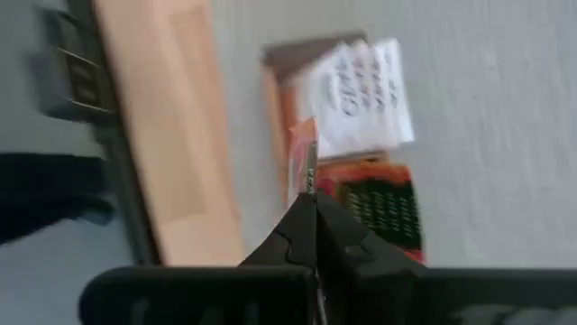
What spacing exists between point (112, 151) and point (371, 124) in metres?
0.22

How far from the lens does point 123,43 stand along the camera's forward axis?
0.856ft

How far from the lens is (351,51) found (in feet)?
0.62

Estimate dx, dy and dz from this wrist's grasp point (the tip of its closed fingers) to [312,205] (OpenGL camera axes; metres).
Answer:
(-0.003, 0.005, 0.017)

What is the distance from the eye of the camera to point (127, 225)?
252mm

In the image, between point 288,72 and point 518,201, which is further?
point 518,201

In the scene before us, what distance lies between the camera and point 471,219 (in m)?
0.25

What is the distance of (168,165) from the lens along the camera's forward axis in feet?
0.84

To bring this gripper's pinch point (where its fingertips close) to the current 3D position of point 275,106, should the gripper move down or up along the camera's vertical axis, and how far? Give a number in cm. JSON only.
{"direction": "up", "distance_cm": 5.9}

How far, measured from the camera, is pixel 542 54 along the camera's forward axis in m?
0.25

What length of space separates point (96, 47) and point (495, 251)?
15.44 inches

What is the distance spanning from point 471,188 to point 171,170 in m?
0.26

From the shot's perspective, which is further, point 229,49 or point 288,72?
point 229,49

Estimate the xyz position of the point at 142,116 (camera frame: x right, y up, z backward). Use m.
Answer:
(-0.131, 0.041, -0.259)

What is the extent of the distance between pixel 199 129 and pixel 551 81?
0.31 m

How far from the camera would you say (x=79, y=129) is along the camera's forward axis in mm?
283

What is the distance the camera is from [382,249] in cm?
6.5

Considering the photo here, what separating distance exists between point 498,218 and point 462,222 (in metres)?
0.03

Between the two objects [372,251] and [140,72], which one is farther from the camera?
[140,72]

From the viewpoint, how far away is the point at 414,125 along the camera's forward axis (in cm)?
25.1

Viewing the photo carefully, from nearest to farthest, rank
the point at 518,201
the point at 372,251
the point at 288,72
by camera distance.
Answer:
1. the point at 372,251
2. the point at 288,72
3. the point at 518,201

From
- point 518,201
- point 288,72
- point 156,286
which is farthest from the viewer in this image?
point 518,201

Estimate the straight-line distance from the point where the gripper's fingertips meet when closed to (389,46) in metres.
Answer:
0.14

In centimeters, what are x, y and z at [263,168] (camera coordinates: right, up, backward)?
(-2.2, -0.5, -25.4)

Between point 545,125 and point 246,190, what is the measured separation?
26.5 cm

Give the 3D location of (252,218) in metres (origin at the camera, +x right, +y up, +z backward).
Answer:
(-0.032, -0.048, -0.253)

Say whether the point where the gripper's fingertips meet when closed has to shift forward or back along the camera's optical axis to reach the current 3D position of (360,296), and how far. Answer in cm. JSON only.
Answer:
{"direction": "back", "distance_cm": 5.0}
